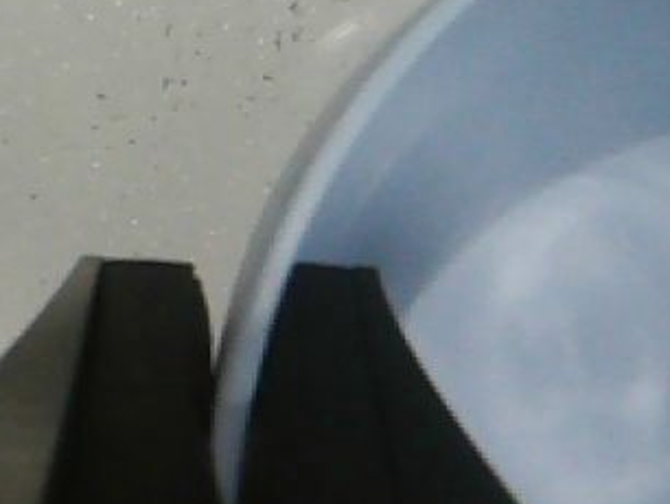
I'd like the distance from the camera to point column 257, row 397. In millimetres, please. A rough figure will do. Return JSON.

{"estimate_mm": 94}

Distance of point column 283, row 239 from the lens? In millimetres, please. A rough figure will do. Return JSON.

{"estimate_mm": 118}

point column 342, row 277 vs point column 344, row 454, which is further away
Return JSON.

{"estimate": "point column 342, row 277"}

distance from point column 355, row 189 to point column 484, row 331? In millimetres, please. A rough figure will do. Return JSON.

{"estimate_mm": 37}

In this picture, how far from the camera is point column 397, row 64? In millimetres, please. A rough figure will do. Return JSON.

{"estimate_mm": 138}

Could you estimate how far point column 484, row 331 is from the camera? In millimetres, please. A rough figure will do. Return JSON.

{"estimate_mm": 169}

Length of the straight line joining point column 257, row 397 and point column 397, row 64? In millimetres, please. A rough figure will do. Return JSON.

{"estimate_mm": 58}

